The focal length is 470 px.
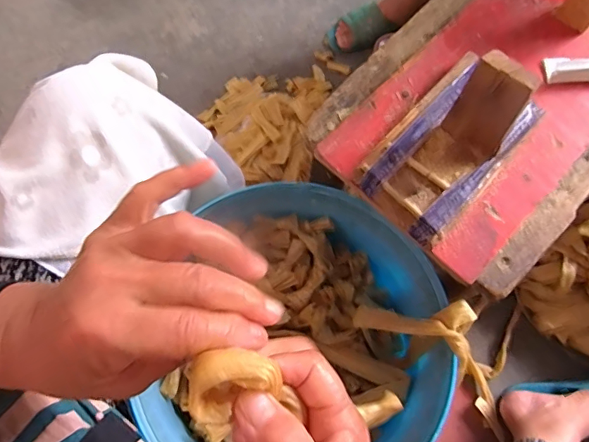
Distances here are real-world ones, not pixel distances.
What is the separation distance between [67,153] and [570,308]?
0.734m

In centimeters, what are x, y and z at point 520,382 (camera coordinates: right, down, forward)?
(35.8, 25.7, 74.5)

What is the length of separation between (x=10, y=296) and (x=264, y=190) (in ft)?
0.863

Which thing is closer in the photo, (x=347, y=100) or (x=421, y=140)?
(x=421, y=140)

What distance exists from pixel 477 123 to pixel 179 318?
271 mm

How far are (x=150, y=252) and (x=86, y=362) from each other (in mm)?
55

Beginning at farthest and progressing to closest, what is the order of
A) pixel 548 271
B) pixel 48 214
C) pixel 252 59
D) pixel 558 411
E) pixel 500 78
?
pixel 252 59, pixel 548 271, pixel 558 411, pixel 48 214, pixel 500 78

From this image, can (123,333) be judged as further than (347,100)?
No

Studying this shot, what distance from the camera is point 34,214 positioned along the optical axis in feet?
1.210

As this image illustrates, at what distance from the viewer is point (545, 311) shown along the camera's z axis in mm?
753

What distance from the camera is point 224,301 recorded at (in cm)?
22.5

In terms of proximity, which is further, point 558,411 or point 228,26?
point 228,26

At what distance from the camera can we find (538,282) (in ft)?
2.477

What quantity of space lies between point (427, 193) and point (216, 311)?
0.705ft

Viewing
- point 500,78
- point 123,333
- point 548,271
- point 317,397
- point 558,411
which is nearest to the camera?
point 123,333

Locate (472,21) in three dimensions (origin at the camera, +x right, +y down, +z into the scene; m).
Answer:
(0.169, -0.189, 0.444)

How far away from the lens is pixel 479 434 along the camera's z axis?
28.52 inches

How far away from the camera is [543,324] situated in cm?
75.2

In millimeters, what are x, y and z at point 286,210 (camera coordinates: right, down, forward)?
(-9, -12, 522)

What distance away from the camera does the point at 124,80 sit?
0.417 meters

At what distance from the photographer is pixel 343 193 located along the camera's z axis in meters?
0.476

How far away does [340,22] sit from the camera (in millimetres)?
958

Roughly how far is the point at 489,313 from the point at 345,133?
562 mm
